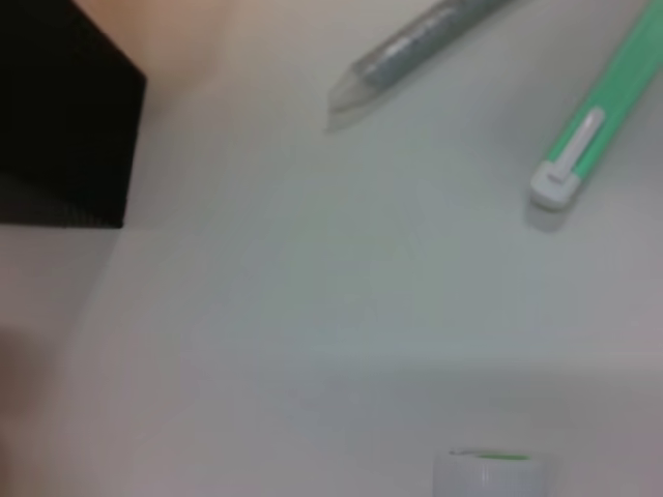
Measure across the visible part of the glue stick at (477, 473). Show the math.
Physical size ≈ 3.6 cm
Edges: (435, 473), (545, 473)
Apparent size = 545 − 435 = 110 px
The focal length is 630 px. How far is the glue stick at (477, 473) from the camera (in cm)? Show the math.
Depth = focal length × physical size ÷ apparent size = 630 × 3.6 ÷ 110 = 20.6 cm
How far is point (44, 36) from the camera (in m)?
0.210
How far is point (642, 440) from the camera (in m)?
0.212
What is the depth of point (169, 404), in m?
0.249
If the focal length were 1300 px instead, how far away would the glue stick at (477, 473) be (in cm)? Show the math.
Depth = focal length × physical size ÷ apparent size = 1300 × 3.6 ÷ 110 = 42.5 cm
